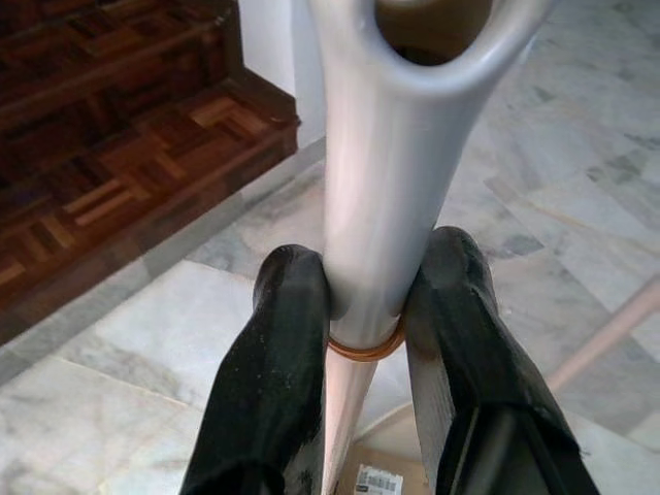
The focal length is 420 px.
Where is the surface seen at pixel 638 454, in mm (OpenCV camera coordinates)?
(574, 393, 785)

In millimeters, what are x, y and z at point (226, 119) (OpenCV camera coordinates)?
(-257, -303, 1001)

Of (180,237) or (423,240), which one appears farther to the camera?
(180,237)

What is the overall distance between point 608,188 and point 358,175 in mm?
1351

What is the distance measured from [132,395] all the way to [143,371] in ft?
0.156

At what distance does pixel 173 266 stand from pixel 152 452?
392 millimetres

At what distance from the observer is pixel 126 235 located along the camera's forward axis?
32.47 inches

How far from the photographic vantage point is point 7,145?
81.1 centimetres

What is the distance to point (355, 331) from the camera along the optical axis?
98 millimetres

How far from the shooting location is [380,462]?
0.675 metres

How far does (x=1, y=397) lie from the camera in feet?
2.604

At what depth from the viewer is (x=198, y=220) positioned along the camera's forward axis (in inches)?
37.00

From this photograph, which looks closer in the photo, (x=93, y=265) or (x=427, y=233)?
(x=427, y=233)

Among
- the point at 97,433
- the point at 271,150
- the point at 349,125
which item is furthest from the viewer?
the point at 271,150

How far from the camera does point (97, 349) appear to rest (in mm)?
853

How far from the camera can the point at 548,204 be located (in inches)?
44.17

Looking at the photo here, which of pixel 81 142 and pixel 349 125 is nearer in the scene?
pixel 349 125

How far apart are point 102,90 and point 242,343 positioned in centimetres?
98.7

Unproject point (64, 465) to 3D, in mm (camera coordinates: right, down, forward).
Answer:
(-470, 385, 728)

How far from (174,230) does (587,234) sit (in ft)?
3.305

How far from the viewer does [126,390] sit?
0.808 meters

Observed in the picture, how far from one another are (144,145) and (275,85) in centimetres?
32.9

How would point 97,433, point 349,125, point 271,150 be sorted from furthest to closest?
point 271,150
point 97,433
point 349,125
